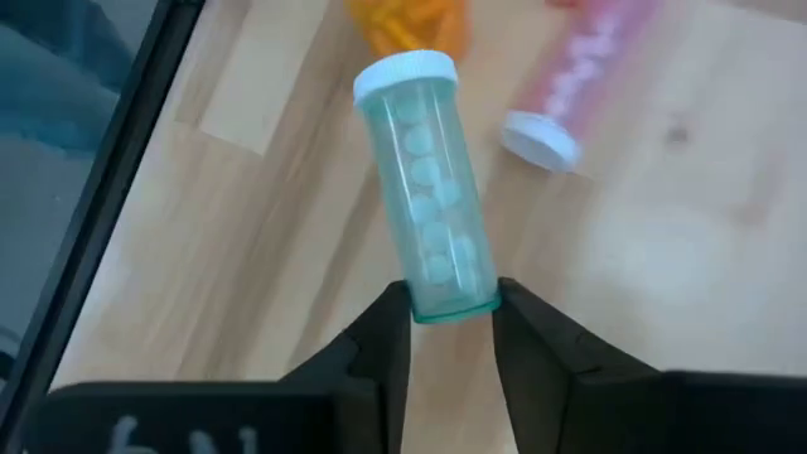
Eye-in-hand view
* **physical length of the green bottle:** 64mm.
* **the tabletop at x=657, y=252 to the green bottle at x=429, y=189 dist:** 90mm.
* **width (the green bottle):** 23mm.
